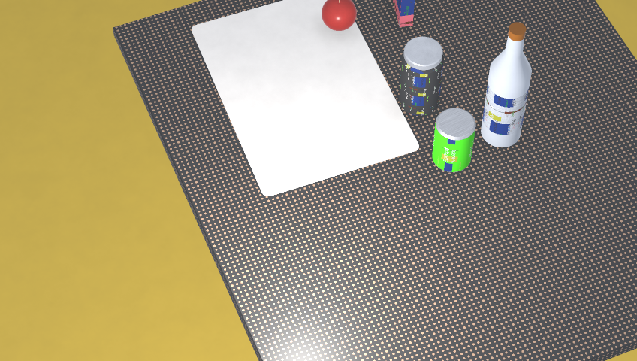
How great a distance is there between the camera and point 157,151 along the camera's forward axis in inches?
146.28

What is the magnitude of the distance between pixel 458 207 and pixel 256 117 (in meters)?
0.432

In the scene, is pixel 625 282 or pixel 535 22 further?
pixel 535 22

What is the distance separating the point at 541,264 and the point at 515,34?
41.9cm

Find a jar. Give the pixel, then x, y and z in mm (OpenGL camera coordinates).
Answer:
(421, 76), at (191, 194, -2875)

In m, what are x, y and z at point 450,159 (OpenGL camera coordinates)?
(0.245, 0.038, -2.866)

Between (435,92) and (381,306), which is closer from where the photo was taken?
(381,306)

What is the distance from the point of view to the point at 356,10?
3.081 m

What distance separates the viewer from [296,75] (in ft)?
9.961

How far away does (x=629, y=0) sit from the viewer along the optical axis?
13.112ft

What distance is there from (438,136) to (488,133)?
13.2 centimetres

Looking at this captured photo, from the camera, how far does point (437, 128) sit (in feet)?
9.278

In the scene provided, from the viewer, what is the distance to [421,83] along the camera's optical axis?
289.3cm

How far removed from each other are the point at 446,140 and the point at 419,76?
0.139m

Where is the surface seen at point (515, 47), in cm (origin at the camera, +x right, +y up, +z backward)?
(34.9, 23.6, -273.0)

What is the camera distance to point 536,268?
9.127 feet

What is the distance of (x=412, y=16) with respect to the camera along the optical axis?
10.126ft
